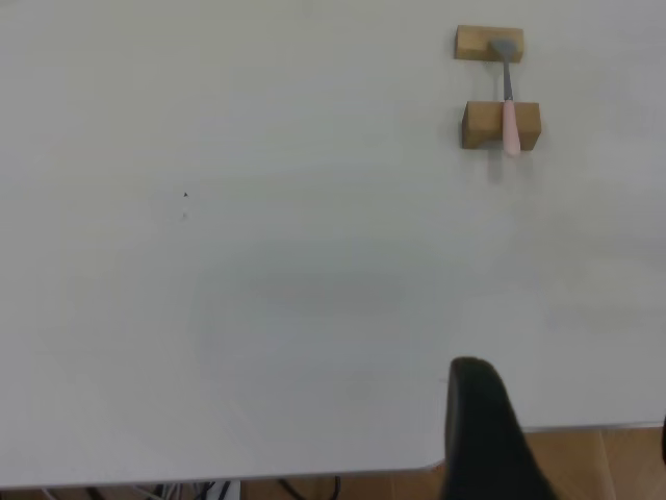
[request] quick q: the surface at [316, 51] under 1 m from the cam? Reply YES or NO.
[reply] YES.
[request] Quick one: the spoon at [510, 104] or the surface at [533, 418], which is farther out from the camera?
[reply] spoon at [510, 104]
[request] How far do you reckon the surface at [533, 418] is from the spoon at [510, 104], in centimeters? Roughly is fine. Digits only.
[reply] 26
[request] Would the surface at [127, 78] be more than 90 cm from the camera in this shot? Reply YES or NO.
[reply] NO.
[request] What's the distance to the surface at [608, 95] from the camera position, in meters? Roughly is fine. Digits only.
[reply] 0.59
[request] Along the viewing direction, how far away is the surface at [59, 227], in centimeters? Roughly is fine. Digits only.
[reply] 54
